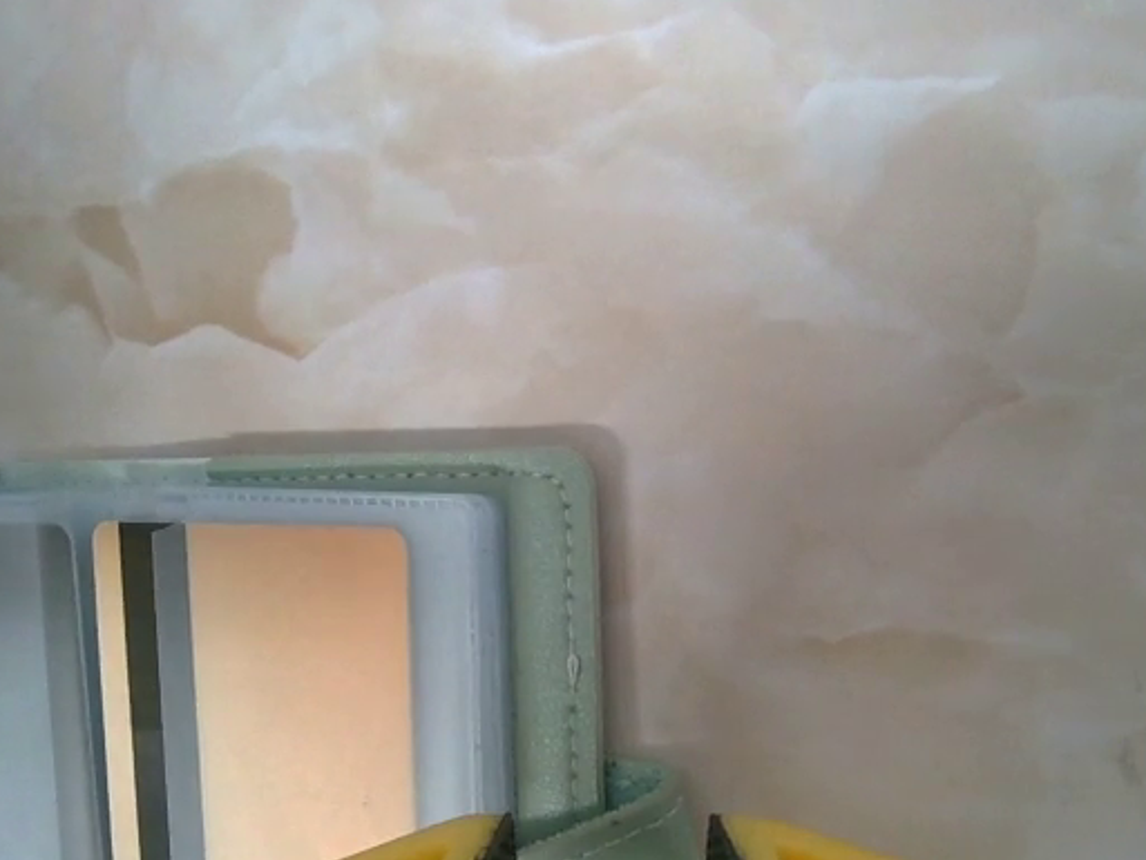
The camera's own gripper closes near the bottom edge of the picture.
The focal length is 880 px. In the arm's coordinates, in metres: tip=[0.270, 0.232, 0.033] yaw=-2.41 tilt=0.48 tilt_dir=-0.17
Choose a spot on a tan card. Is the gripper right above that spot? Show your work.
Tan card: pixel (295, 695)
Where the gripper would land: (657, 794)
Error right in the image ≈ -0.052 m
Error up in the image ≈ 0.009 m
Image right, in the arm's axes = (cos(yaw), sin(yaw)) = (cos(-2.41), sin(-2.41)) = (-0.744, -0.668)
Image up, in the arm's axes = (-sin(yaw), cos(yaw)) = (0.668, -0.744)
Move = error right × image right + error up × image up = -0.052 × (-0.744, -0.668) + 0.009 × (0.668, -0.744) = (0.045, 0.028) m
Target = tip + move = (0.270, 0.232) + (0.045, 0.028) = (0.315, 0.260) m
Length of the move = √(0.045² + 0.028²) = 0.053 m
Lined up (within 0.02 m)? 0.053 ≥ 0.02, so no
